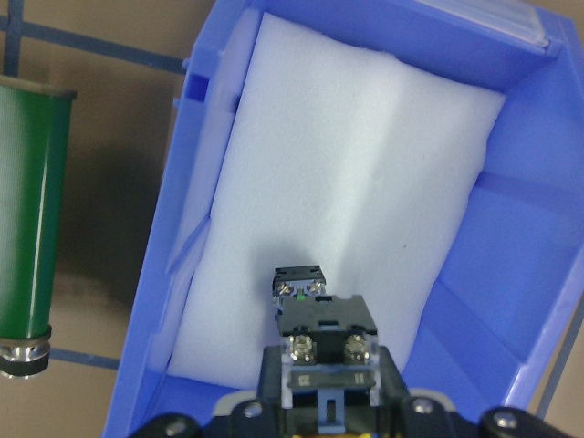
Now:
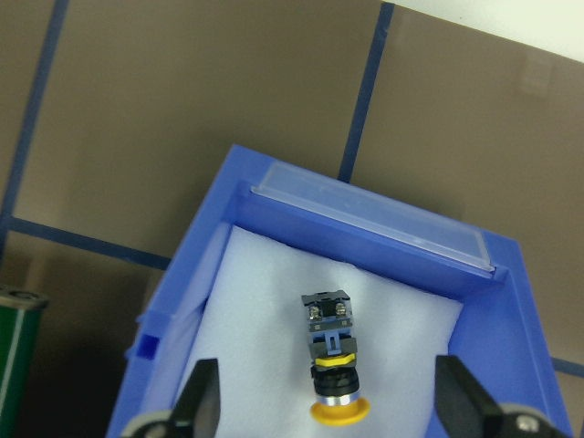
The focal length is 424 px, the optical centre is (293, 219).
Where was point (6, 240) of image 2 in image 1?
[20, 47]
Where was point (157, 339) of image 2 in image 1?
[206, 81]
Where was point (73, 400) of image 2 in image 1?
[112, 211]
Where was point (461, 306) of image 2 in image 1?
[504, 99]
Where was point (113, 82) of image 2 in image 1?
out of view
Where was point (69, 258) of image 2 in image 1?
[89, 65]
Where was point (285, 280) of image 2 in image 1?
[320, 74]
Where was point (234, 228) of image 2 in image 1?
[265, 15]
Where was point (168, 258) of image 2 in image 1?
hidden
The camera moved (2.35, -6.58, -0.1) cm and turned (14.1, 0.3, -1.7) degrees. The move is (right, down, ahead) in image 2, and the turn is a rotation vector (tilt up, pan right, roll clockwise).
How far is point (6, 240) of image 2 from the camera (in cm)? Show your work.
In image 1: (20, 47)
Lens distortion: small
Corrected for the turn = (20, 47) rotated by (-14.1, -0.3, 1.7) degrees = (39, 152)
Parallax in y = 152 - 240 = -88 px
Pixels from centre = 152 - 219 = -67 px
Depth = (focal length * move down - pixels from centre * move ahead) / parallax = (424 * (-6.58) - (-67) * (-0.1)) / (-88) = (-2789.92 - 6.7) / (-88) = -2796.62 / (-88) = 31.8 cm
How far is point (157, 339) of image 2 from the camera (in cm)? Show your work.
In image 1: (206, 81)
Lens distortion: small
Corrected for the turn = (206, 81) rotated by (-14.1, -0.3, 1.7) degrees = (210, 187)
Parallax in y = 187 - 339 = -152 px
Pixels from centre = 187 - 219 = -32 px
Depth = (focal length * move down - pixels from centre * move ahead) / parallax = (424 * (-6.58) - (-32) * (-0.1)) / (-152) = (-2789.92 - 3.2) / (-152) = -2793.12 / (-152) = 18.4 cm
